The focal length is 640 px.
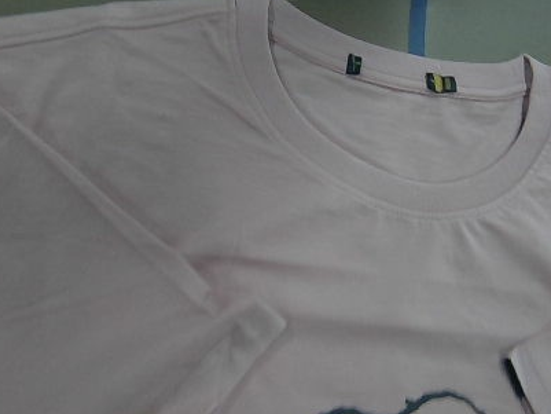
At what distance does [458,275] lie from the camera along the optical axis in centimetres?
32.7

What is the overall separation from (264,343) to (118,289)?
0.224 ft

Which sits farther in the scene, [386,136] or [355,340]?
[386,136]

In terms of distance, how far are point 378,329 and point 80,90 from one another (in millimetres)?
179

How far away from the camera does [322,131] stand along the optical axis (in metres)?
0.324

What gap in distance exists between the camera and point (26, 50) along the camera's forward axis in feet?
0.975

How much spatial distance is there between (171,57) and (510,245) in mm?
203

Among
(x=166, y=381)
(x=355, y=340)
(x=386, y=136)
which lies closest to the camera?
(x=166, y=381)

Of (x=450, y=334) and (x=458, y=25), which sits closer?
(x=450, y=334)

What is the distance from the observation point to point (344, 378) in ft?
0.984

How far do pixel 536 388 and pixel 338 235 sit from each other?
129mm

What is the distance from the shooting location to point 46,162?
0.289 m

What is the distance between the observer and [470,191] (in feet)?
1.112

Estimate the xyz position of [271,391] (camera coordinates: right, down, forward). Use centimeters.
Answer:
(-0.1, 8.2, 29.1)

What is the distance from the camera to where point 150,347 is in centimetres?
28.3

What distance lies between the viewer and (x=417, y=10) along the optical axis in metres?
0.356

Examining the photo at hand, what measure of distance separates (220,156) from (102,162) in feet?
0.175

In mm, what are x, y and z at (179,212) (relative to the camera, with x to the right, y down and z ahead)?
(-44, 2, 298)

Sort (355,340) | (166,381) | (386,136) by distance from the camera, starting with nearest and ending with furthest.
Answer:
1. (166,381)
2. (355,340)
3. (386,136)

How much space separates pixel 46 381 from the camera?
270 millimetres

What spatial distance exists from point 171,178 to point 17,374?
4.00 inches

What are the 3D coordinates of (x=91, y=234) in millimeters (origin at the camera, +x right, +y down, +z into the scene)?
(-79, 12, 287)

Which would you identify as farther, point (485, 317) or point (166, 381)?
point (485, 317)
